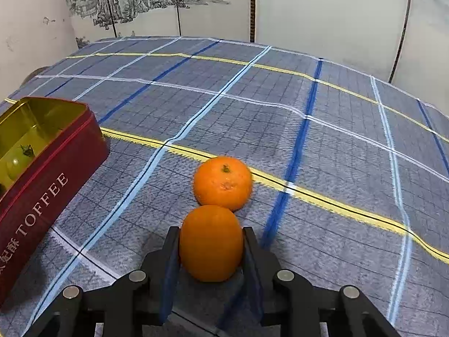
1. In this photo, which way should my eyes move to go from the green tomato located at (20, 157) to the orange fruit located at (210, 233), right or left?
Right.
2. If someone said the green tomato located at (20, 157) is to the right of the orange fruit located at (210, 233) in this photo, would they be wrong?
Yes.
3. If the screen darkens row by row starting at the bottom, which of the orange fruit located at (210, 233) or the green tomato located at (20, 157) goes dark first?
The orange fruit.
